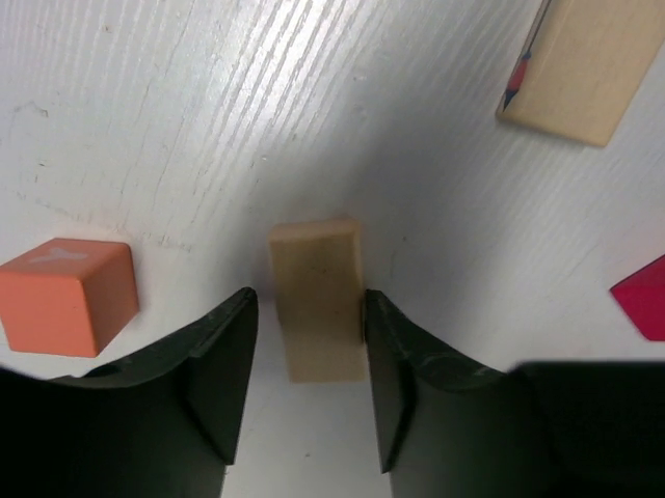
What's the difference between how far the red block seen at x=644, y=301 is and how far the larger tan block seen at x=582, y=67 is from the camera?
33 mm
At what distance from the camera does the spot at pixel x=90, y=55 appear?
124 mm
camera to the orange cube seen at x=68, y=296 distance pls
123 mm
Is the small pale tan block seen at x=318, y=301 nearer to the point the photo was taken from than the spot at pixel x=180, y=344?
Nope
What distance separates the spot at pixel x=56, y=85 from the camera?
128 mm
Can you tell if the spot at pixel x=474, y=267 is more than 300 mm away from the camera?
Nope
